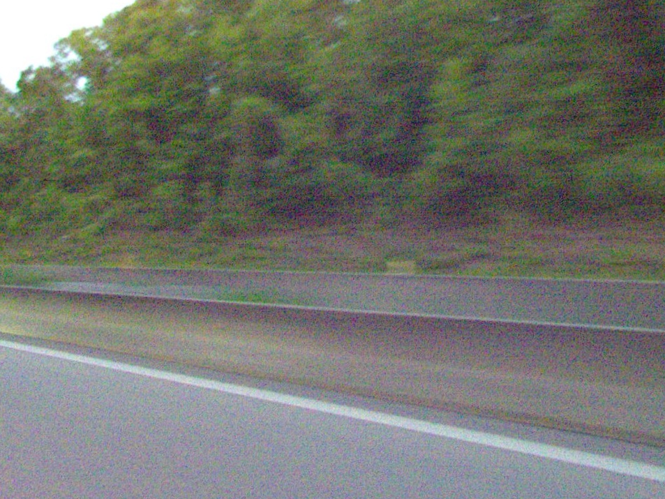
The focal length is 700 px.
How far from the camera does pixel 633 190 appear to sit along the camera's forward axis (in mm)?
33582

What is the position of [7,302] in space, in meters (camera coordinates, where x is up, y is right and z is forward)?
(-0.95, -6.07, 13.15)

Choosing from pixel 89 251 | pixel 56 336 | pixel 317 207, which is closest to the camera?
pixel 56 336

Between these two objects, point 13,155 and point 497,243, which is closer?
point 497,243

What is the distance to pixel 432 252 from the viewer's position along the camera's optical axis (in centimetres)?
3681

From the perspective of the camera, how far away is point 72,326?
37.0ft

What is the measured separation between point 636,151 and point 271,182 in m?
23.9

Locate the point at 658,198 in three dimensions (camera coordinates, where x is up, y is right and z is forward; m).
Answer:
(2.21, 14.44, 30.50)

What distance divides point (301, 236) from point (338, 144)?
6243mm

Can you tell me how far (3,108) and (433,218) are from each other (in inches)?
2388

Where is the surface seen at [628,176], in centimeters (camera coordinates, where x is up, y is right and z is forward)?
(365, 1525, 3548)

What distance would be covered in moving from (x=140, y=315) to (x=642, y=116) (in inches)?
1385

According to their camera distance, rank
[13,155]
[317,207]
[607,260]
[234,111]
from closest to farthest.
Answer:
[607,260] → [317,207] → [234,111] → [13,155]

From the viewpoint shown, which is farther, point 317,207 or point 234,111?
point 234,111

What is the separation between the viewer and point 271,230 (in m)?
49.0

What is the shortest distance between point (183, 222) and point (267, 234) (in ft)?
32.6

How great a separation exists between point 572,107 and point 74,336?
108 ft

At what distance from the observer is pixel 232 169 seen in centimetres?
5746

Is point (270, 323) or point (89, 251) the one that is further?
point (89, 251)

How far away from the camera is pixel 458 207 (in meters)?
39.8

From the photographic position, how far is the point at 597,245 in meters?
31.1

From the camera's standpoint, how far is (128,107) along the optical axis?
57821 mm

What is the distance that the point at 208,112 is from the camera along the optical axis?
54.8 meters
